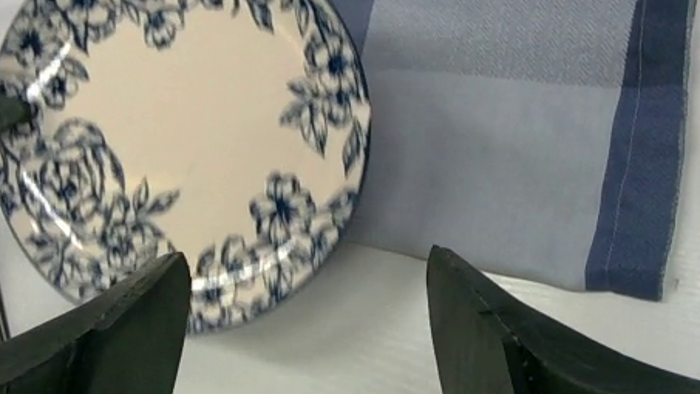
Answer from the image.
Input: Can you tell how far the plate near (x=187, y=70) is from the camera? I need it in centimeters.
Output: 33.4
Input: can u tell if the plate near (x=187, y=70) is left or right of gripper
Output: left
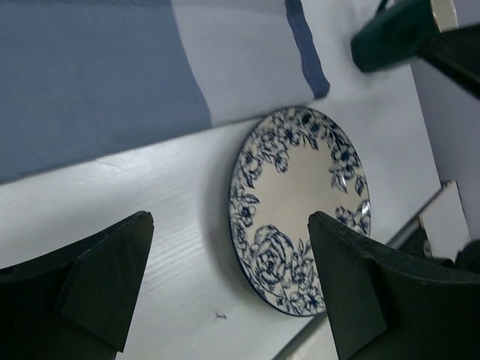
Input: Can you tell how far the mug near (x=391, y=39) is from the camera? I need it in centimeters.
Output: 38.0
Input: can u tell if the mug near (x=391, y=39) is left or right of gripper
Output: right
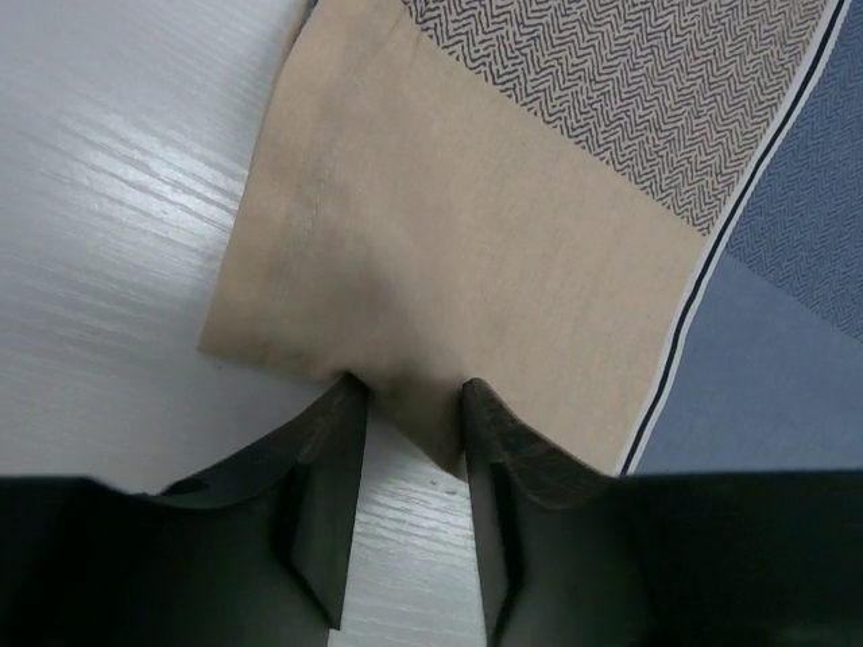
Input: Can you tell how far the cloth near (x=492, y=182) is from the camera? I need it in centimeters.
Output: 15.0
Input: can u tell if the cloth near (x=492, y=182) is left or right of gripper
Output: right
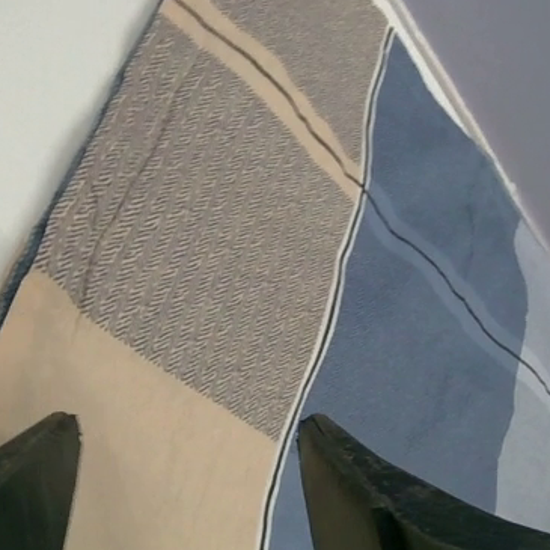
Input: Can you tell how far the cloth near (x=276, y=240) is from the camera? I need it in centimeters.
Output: 29.7
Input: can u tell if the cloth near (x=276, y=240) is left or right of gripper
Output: right
